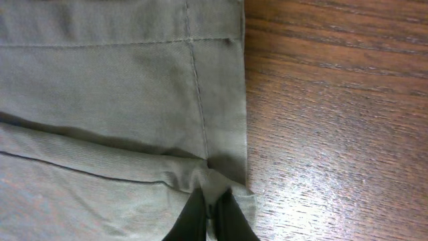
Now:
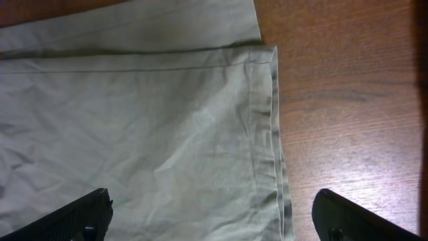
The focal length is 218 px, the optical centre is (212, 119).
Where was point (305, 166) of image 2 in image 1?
out of view
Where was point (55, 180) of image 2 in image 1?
out of view
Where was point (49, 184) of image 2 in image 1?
out of view
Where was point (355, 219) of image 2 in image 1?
on the gripper
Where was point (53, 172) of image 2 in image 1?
out of view
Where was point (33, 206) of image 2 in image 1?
out of view
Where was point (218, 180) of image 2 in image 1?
out of view
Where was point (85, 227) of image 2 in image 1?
on the gripper
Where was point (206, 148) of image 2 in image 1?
out of view
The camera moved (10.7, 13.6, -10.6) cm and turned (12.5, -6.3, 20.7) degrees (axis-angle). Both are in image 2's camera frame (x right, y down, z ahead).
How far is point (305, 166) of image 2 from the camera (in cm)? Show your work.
Match in image 1: out of view, so can't triangulate
Estimated depth ≈ 20.3 cm
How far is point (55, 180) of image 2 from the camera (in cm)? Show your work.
Match in image 1: out of view, so can't triangulate
Estimated depth ≈ 24.1 cm
